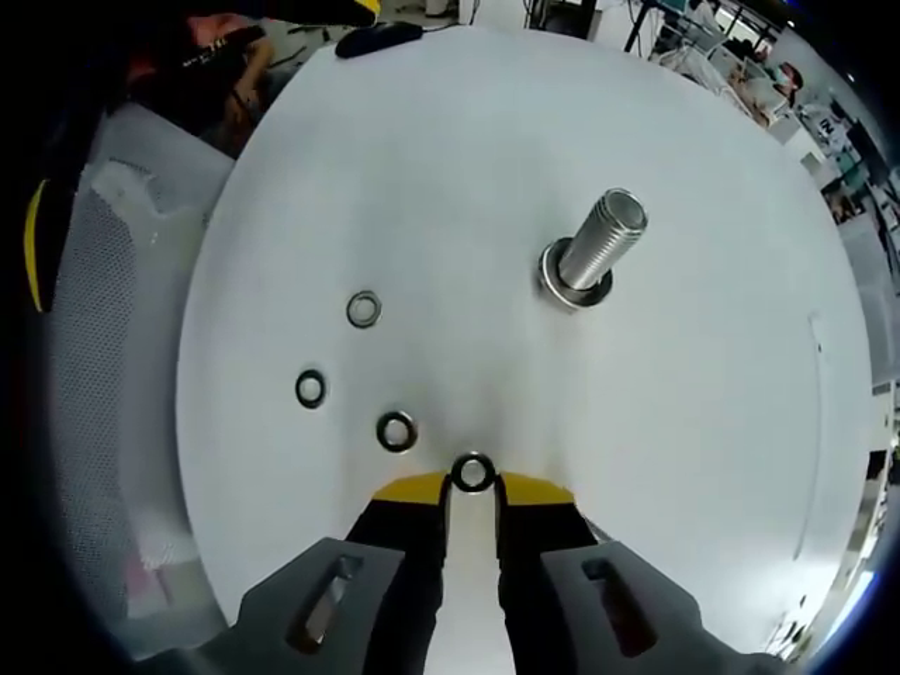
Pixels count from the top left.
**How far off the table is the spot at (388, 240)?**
0 mm

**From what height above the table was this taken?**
133 mm

